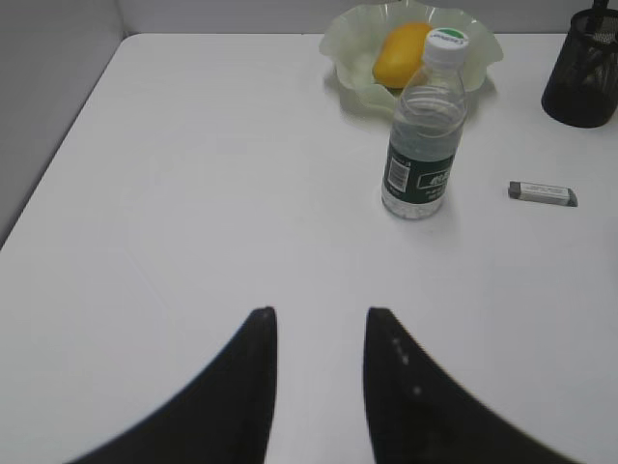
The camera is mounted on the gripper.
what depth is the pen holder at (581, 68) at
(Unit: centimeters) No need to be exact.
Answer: Around 50 cm.
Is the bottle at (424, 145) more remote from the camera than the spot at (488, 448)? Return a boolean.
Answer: True
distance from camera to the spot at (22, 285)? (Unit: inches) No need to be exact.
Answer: Roughly 16 in.
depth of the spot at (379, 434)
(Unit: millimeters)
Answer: The depth is 101 mm.
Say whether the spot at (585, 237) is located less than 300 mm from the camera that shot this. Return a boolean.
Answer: False
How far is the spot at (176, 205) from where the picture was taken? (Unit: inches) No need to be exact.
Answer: The depth is 19 in.
